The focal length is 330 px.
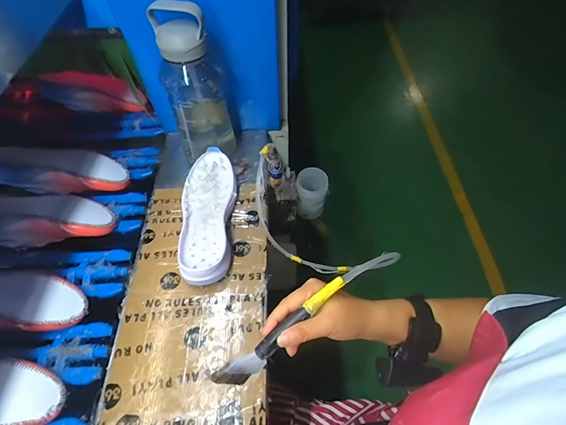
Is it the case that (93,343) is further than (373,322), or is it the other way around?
(93,343)

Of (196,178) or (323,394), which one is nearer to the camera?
(196,178)

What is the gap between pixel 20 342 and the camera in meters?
0.546

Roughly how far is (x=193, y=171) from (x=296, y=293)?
0.408 m

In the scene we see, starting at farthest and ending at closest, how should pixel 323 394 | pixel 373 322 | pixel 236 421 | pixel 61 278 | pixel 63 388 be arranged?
pixel 323 394 → pixel 61 278 → pixel 63 388 → pixel 236 421 → pixel 373 322

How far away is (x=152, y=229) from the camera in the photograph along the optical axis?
633mm

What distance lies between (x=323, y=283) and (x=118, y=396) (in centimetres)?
35.2

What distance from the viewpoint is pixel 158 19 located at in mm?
529

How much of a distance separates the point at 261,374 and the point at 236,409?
0.184ft

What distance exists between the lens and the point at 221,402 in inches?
18.28

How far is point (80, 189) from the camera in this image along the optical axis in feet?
2.327

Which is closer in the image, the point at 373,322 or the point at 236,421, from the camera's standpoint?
the point at 373,322

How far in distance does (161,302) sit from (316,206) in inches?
16.28

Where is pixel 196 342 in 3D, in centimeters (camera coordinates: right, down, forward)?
(-13.5, 20.3, 51.1)

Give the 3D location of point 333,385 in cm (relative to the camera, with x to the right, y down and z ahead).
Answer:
(18.2, 62.0, 117.4)

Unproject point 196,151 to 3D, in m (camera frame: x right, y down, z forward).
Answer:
(-0.183, -0.128, 0.694)

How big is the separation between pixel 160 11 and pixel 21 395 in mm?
614

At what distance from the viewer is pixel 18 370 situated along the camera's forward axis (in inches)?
19.31

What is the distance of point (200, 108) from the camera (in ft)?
2.081

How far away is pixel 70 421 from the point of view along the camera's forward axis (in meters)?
0.495

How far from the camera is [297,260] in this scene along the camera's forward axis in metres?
0.603

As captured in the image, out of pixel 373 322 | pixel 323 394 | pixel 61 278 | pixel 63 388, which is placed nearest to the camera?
pixel 373 322

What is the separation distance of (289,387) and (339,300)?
38.93 inches
